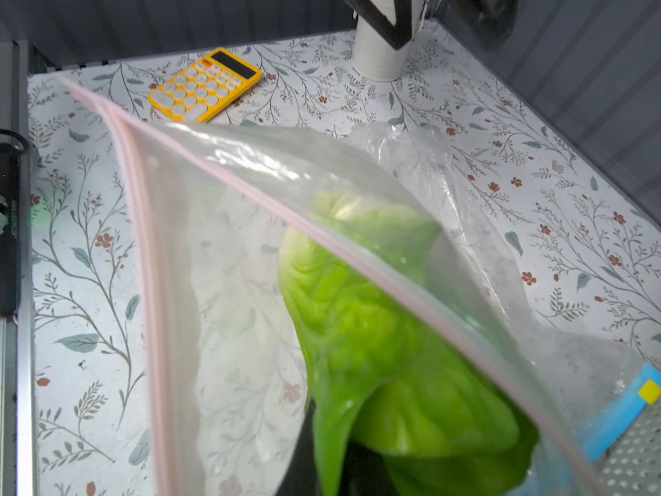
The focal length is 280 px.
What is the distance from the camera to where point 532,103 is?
0.49m

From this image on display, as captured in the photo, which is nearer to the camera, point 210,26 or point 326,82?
point 326,82

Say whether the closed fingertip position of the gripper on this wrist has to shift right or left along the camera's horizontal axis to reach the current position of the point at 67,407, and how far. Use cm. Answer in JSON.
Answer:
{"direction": "left", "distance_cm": 20.7}

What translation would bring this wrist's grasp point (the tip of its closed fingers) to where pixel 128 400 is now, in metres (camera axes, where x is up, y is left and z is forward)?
(-0.064, 0.165, 0.134)

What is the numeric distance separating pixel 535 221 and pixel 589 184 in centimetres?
13.2

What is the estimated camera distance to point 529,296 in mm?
306

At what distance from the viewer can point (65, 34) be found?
42.3 centimetres

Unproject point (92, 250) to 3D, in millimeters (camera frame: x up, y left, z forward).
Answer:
(-2, 233, 281)

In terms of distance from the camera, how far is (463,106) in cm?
45.1

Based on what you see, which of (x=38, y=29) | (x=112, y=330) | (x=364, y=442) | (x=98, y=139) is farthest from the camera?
(x=38, y=29)

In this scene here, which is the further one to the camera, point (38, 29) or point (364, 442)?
point (38, 29)

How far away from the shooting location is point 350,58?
47.8 centimetres

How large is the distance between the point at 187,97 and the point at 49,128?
159mm

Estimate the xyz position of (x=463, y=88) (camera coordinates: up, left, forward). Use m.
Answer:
(0.260, -0.233, 0.474)

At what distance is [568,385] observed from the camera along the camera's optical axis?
0.27 m

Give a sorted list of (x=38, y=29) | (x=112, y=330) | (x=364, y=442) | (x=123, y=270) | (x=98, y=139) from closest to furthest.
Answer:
(x=364, y=442) < (x=112, y=330) < (x=123, y=270) < (x=98, y=139) < (x=38, y=29)

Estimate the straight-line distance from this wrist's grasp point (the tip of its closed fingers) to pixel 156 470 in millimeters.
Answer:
199

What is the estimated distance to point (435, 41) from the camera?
1.758ft

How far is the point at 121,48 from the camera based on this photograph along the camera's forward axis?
1.519ft

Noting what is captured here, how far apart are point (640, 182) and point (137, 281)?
26.30 inches

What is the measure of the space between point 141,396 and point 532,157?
55.1 cm

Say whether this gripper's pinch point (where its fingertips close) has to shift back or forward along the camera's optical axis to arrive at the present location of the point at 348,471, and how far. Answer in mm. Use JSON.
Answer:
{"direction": "back", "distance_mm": 32}

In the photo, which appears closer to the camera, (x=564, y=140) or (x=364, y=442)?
(x=364, y=442)

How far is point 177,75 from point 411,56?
1.293 feet

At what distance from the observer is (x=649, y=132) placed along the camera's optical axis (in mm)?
371

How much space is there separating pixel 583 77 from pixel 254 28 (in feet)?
1.85

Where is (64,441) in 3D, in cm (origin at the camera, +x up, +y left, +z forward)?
(-13.3, 19.6, 21.5)
